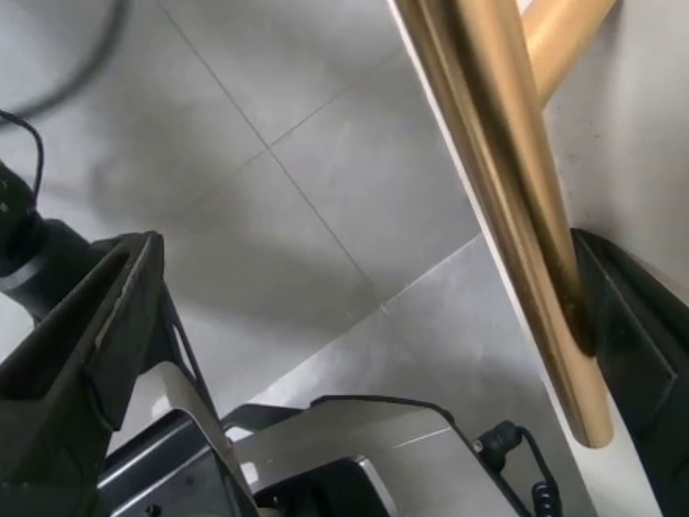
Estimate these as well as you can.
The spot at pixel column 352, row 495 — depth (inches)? Around 22.4 in.
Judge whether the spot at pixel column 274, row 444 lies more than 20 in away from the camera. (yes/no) Yes.
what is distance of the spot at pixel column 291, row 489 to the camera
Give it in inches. Around 22.9 in.
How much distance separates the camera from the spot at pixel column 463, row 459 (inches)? Around 21.9 in.
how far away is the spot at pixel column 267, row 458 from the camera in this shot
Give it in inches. Around 23.7 in.
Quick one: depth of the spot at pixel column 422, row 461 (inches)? Around 22.3 in.
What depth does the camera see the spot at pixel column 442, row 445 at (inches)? Around 22.3 in.
